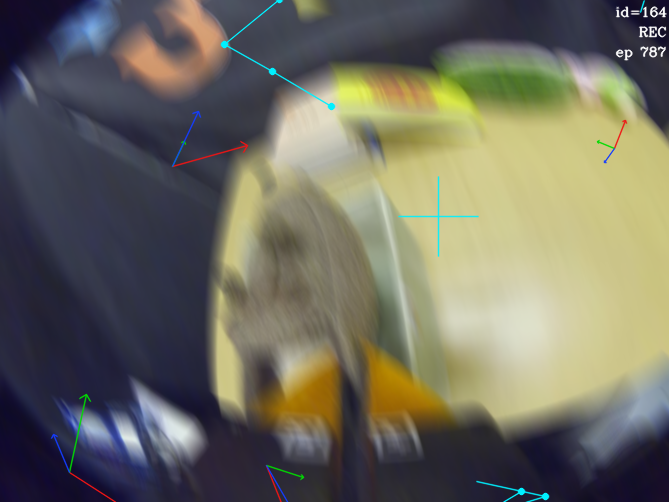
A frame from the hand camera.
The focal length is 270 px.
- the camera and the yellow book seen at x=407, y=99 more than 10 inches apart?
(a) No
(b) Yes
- (b) Yes
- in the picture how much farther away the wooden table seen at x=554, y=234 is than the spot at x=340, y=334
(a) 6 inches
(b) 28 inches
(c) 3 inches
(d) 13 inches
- (a) 6 inches
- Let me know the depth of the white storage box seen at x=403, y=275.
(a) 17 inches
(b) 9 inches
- (b) 9 inches
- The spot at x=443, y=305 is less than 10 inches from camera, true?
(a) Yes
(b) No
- (b) No
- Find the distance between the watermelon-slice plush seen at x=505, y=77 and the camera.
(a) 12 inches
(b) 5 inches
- (a) 12 inches
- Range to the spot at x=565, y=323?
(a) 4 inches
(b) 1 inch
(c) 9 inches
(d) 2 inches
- (c) 9 inches
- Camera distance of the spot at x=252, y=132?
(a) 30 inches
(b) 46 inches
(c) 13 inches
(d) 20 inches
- (a) 30 inches
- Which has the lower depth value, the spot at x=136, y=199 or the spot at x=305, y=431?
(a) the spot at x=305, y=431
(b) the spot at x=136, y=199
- (a) the spot at x=305, y=431
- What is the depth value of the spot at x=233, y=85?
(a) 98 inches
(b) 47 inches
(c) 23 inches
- (c) 23 inches
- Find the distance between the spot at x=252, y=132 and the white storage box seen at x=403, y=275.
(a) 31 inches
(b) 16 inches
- (a) 31 inches
